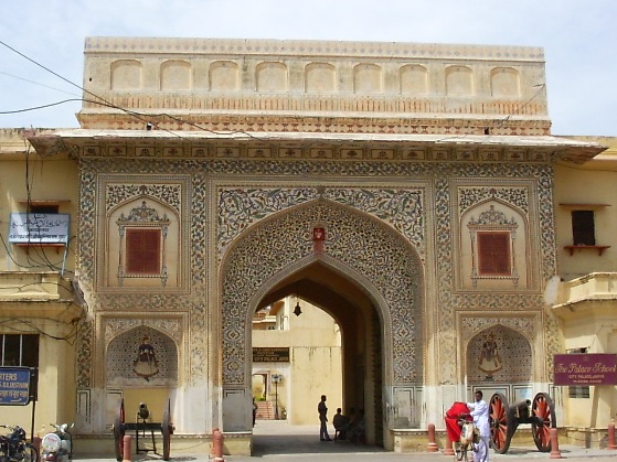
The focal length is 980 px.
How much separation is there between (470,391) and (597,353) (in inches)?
107

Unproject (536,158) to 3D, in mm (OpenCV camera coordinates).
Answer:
(4780, -1524, 20661)

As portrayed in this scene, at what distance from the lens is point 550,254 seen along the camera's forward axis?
67.1 feet

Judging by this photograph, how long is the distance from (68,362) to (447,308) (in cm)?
753

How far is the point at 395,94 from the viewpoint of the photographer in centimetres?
2096

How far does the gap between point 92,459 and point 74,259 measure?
4.09 m

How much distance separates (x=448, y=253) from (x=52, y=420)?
27.7ft

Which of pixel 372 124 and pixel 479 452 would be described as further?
pixel 372 124

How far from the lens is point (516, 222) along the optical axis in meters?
20.5

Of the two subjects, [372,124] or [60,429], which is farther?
[372,124]

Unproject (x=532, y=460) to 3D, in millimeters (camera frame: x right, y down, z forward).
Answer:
(3799, 3893, 16745)

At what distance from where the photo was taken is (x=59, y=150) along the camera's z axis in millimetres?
20009

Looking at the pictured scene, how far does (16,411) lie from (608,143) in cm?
1361

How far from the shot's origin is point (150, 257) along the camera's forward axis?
64.2 feet

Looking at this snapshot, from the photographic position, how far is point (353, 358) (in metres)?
25.1

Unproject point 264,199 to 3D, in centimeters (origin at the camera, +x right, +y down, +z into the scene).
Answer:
(-90, -65, 1999)

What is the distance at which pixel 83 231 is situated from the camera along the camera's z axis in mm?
19532

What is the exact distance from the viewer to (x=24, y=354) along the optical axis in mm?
17930

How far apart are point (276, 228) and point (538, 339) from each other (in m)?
5.80

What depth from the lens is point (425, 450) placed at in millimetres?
19541

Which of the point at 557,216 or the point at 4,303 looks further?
the point at 557,216
